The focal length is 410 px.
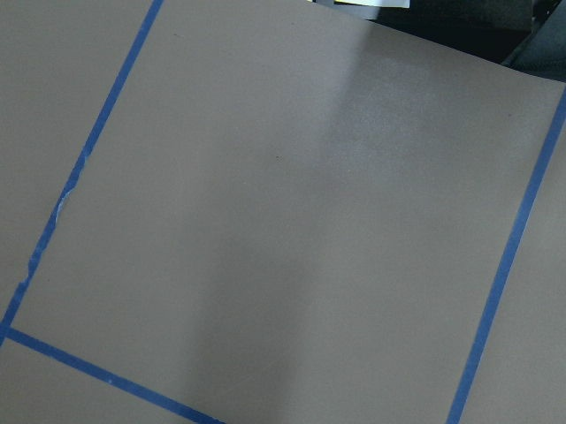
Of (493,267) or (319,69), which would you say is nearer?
(493,267)

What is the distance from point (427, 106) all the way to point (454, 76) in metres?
0.04

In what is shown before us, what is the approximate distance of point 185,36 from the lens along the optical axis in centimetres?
40.9

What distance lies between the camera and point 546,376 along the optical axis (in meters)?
0.35

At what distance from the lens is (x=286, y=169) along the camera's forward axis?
387mm

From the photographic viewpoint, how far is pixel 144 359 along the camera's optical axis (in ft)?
1.21

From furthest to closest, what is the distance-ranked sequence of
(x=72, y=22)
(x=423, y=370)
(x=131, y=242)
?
(x=72, y=22) → (x=131, y=242) → (x=423, y=370)

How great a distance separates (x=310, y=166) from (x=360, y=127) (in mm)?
60

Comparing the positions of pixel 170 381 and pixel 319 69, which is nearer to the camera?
pixel 170 381

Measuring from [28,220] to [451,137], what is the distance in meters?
0.41

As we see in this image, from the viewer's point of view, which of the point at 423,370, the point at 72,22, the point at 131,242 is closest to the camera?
the point at 423,370

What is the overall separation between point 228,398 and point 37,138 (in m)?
0.31

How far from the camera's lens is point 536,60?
17.47 inches

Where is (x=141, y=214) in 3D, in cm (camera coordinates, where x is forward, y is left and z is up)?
(38.7, 13.5, -0.3)

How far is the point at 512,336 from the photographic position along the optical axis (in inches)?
14.09

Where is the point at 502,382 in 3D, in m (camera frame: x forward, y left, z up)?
(0.353, -0.189, -0.149)

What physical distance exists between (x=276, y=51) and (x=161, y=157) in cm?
15.3

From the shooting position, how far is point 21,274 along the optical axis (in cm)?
38.4

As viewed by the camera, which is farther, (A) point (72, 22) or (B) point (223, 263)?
(A) point (72, 22)

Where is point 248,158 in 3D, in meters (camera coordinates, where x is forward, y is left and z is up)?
(0.390, 0.034, 0.050)

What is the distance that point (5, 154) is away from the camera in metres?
0.40

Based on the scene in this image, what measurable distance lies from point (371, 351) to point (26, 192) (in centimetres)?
35.7

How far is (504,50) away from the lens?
1.481 feet
